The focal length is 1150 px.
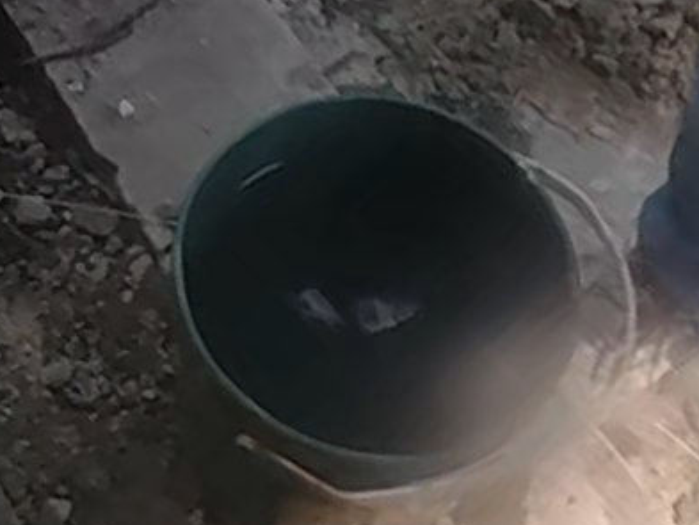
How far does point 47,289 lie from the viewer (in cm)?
73.4

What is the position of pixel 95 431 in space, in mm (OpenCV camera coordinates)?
(-158, 105, 702)

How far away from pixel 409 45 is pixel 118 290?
1.611 feet

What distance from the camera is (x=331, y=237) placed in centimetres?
52.9

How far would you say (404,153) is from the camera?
518mm

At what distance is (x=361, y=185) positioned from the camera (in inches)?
20.57

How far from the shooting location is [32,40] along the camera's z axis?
77.5 cm

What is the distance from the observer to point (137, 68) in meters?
0.778

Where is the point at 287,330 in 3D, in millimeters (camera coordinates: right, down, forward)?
(-30, 31, 535)

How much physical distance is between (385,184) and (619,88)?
2.102 ft

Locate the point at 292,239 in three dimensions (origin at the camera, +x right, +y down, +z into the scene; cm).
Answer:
(-2.7, -1.1, 52.6)

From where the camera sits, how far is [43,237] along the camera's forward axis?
0.747m

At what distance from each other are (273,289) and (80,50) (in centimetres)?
32.4

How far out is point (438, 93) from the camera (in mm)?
1087

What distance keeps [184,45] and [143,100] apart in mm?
55

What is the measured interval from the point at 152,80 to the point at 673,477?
1.701 feet

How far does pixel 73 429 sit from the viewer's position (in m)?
0.701
